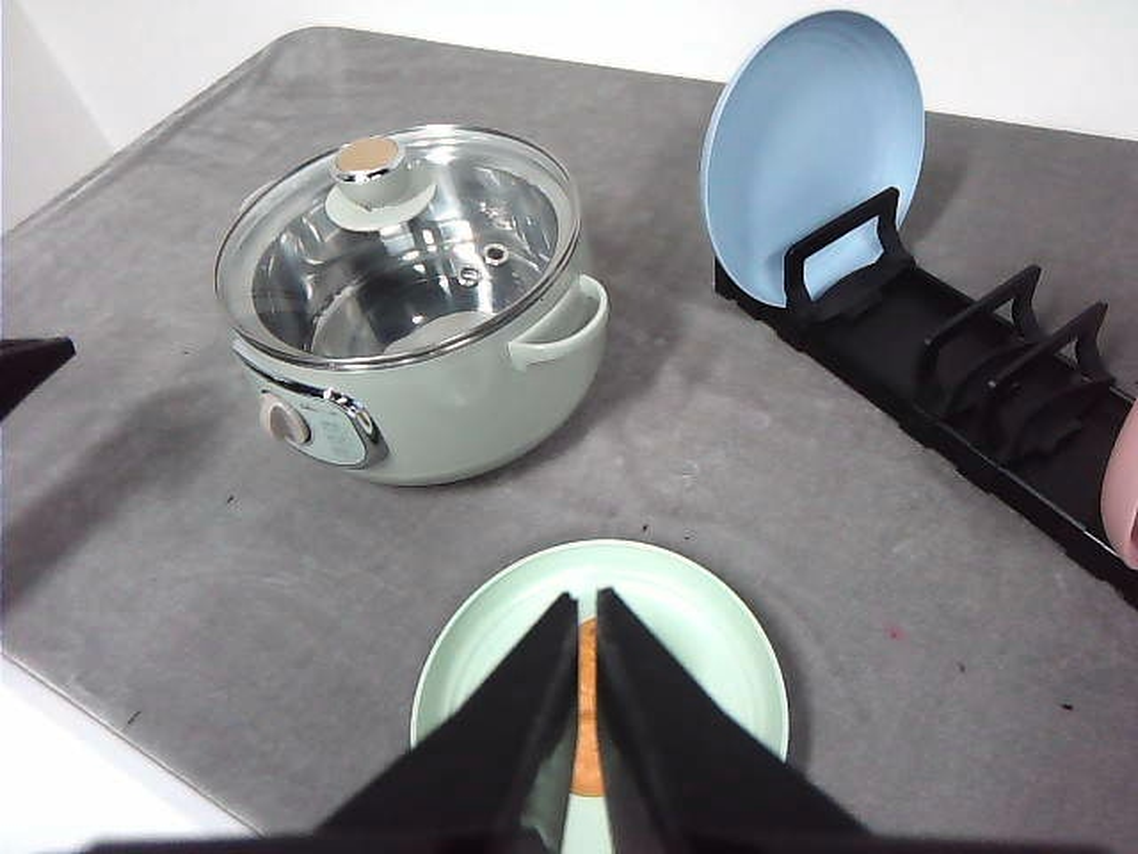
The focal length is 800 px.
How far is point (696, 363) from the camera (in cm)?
60.5
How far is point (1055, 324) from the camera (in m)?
0.582
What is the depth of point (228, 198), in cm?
82.8
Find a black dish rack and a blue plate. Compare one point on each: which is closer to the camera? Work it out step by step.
Black dish rack: at (998, 386), depth ≈ 47.1 cm
Blue plate: at (815, 128), depth ≈ 57.8 cm
Compare the depths: 47.1 < 57.8
Closer: black dish rack
